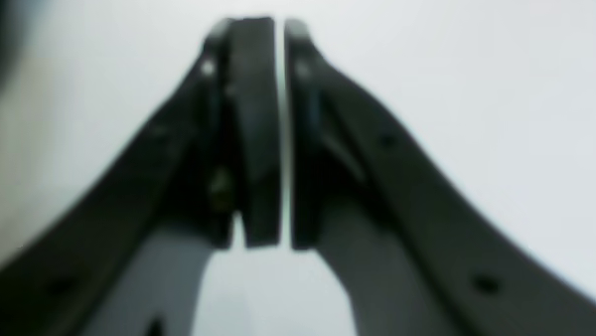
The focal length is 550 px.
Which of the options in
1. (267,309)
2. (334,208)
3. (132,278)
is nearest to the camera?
(132,278)

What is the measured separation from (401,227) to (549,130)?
0.16m

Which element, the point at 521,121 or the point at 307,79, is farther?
the point at 521,121

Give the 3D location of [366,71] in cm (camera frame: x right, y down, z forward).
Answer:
(2.5, -3.6, 20.0)

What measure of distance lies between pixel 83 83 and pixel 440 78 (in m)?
0.13

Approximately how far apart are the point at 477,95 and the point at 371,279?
0.14 metres

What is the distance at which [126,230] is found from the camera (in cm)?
6.7

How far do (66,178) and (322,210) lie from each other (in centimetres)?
12.0

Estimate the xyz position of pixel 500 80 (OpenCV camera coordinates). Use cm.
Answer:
(7.5, -3.3, 20.3)

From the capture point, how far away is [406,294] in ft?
0.22

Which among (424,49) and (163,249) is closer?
(163,249)

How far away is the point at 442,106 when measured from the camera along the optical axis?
7.86 inches

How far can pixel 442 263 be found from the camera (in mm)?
63

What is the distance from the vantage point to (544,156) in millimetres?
199

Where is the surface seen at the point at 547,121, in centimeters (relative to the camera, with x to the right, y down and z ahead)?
(9.1, -1.7, 20.2)

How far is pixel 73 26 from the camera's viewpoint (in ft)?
0.64

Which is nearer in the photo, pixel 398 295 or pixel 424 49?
pixel 398 295

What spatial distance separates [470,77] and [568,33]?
0.146 feet

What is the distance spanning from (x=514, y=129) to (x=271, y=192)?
0.438ft

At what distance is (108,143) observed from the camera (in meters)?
0.19

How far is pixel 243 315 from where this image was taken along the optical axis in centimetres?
18.3

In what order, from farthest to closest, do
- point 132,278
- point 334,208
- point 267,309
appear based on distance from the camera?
point 267,309 → point 334,208 → point 132,278

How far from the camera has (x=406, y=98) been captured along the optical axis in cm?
19.9
